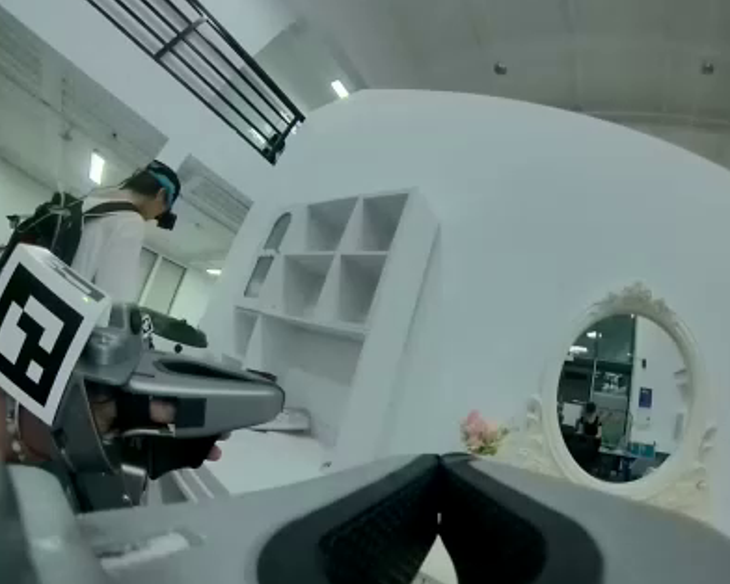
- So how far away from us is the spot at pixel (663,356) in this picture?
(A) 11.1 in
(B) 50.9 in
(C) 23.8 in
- (C) 23.8 in
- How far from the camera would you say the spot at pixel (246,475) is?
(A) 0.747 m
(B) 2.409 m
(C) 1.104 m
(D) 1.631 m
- (A) 0.747 m
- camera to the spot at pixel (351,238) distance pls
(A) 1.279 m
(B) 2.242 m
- (A) 1.279 m
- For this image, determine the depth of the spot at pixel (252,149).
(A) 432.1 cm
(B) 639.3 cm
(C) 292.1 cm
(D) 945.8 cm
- (C) 292.1 cm
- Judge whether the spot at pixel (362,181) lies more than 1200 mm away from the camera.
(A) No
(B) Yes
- (B) Yes
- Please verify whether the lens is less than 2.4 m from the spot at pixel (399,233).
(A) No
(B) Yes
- (B) Yes
